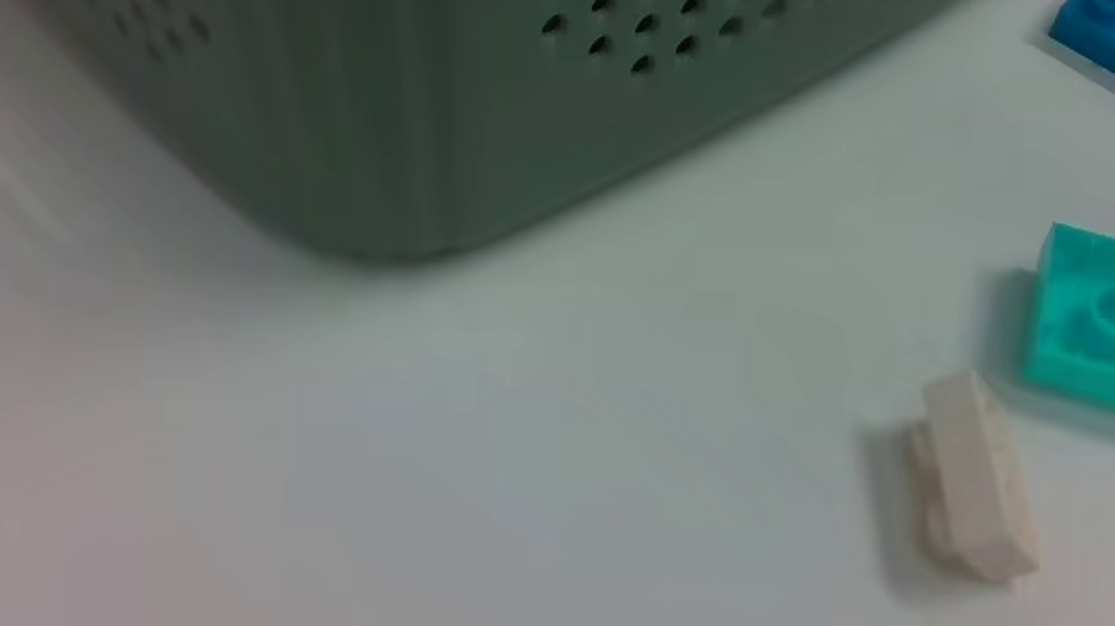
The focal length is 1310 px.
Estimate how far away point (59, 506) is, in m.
0.231
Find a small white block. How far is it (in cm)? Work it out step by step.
Pixel: (980, 525)
Edge pixels: (943, 381), (994, 579)
Span in the image = √((994 - 943)² + (579 - 381)²) = 204 px
Actual span ≈ 3.4 cm
Depth = focal length · actual span / span in the image = 1310 · 3.4 / 204 = 21.8 cm
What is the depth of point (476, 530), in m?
0.229
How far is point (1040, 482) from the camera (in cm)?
23.7
